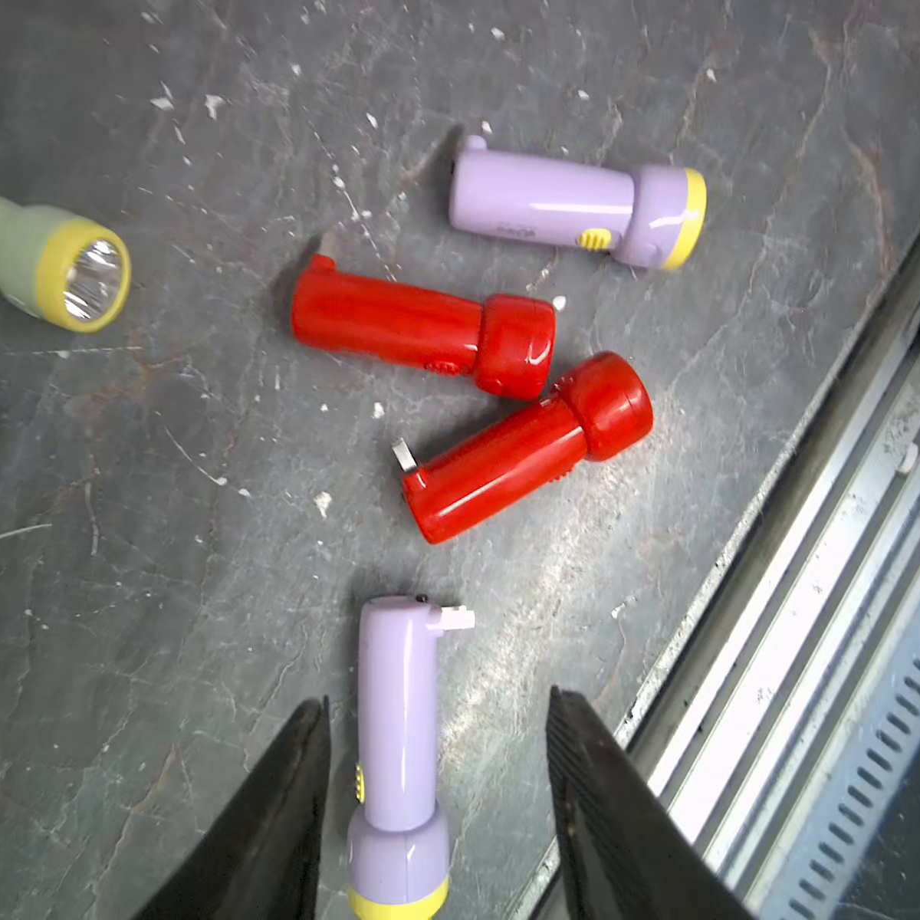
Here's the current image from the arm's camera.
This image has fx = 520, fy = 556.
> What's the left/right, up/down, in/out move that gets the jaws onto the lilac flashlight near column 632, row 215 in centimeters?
right 9.3 cm / up 6.6 cm / forward 20.4 cm
